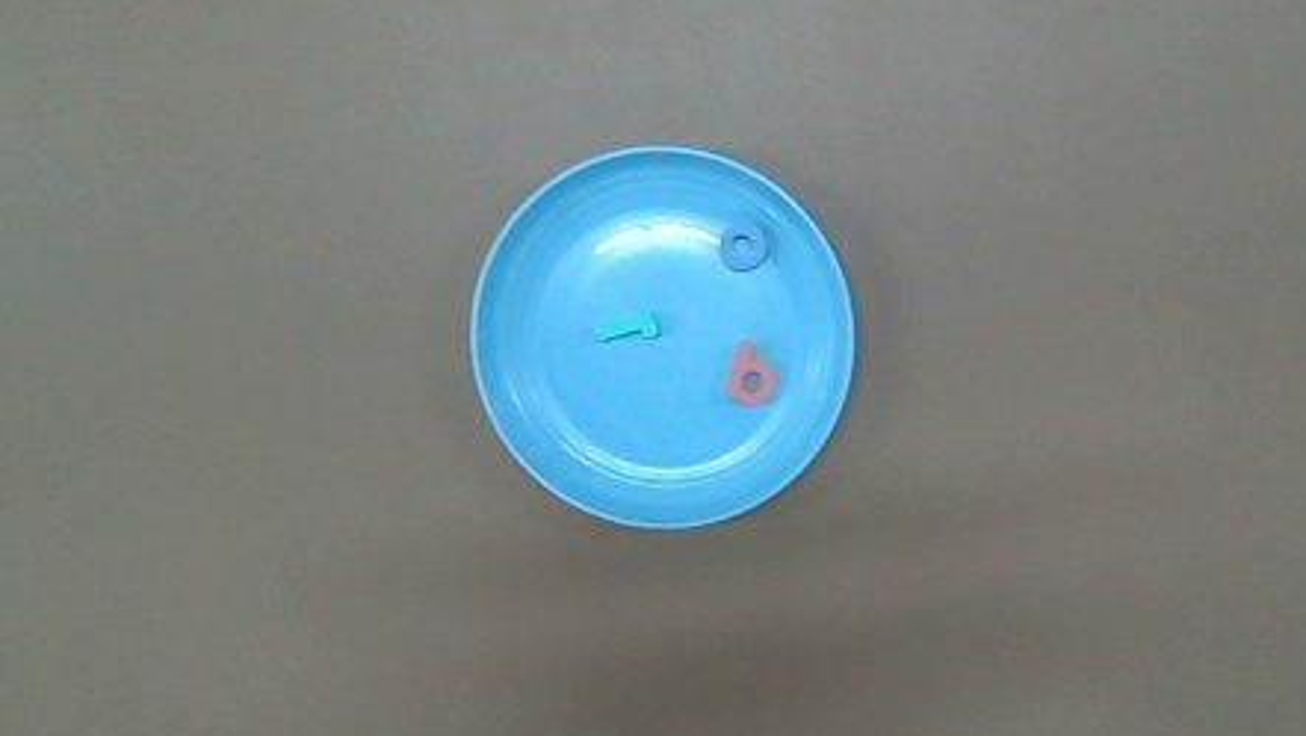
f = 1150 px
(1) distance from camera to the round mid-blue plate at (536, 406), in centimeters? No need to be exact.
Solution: 61 cm
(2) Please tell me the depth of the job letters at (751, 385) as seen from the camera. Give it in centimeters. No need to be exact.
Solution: 61 cm
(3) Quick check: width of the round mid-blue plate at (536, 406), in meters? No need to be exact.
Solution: 0.20 m
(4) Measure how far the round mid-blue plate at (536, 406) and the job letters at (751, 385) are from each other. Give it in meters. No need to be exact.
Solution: 0.12 m
